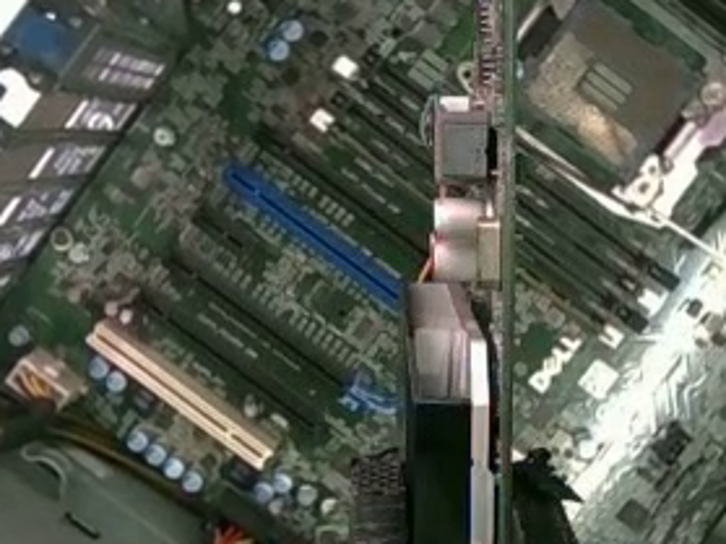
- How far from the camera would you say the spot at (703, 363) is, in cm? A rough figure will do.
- Close to 41 centimetres.
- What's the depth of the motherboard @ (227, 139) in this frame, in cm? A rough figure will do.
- 41 centimetres.
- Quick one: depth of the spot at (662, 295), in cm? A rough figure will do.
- 40 centimetres or so.
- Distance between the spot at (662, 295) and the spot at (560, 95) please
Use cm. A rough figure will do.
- Somewhere around 9 centimetres.
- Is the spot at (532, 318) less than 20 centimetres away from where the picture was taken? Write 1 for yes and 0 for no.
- 0
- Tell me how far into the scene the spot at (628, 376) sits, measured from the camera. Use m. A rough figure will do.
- Looks like 0.41 metres.
